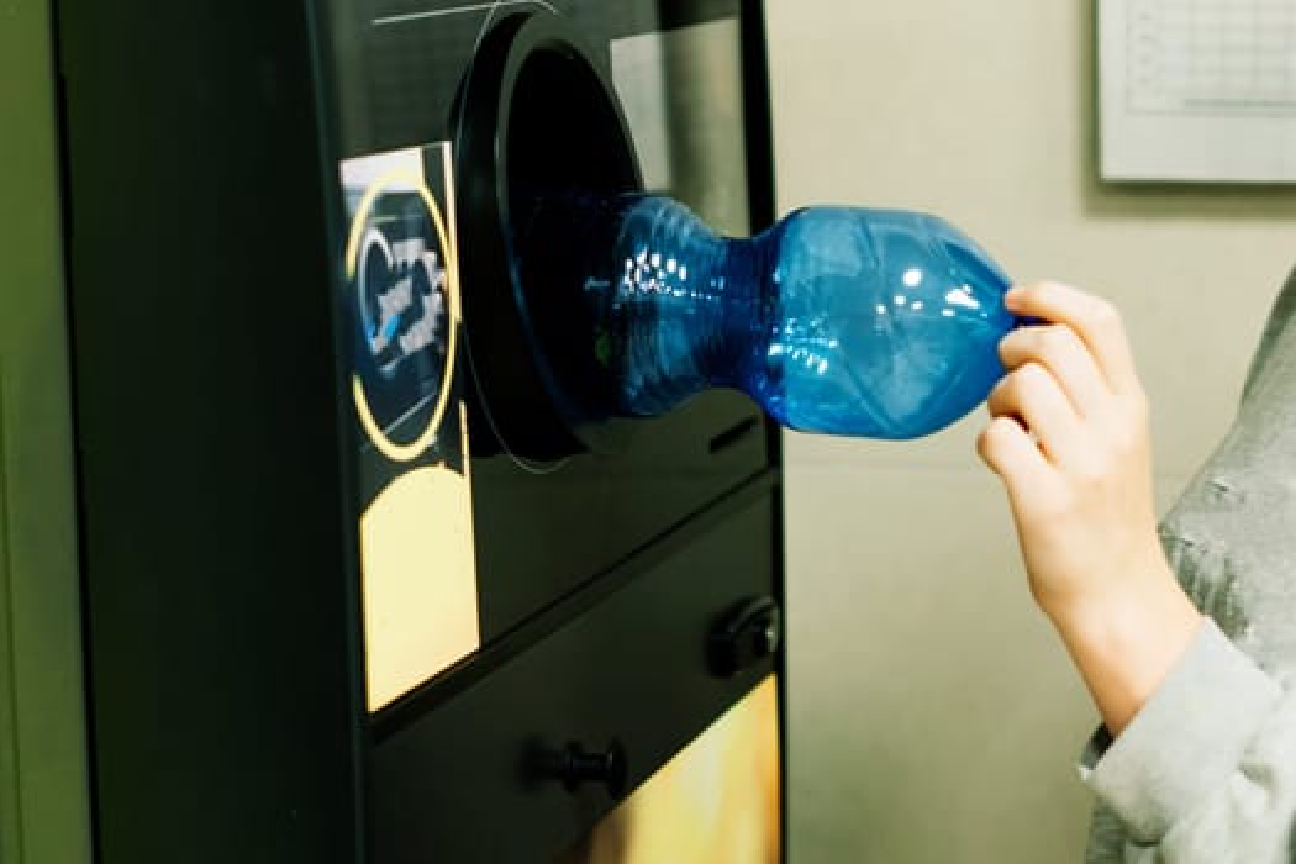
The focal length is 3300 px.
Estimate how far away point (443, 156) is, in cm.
125.5
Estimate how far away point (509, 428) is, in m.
1.31
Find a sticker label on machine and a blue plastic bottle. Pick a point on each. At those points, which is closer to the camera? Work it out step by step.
Sticker label on machine: pixel (411, 420), depth ≈ 123.6 cm
Blue plastic bottle: pixel (793, 314), depth ≈ 136.6 cm
Compare the depths: 123.6 < 136.6
Closer to the camera: sticker label on machine
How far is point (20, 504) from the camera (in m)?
1.24
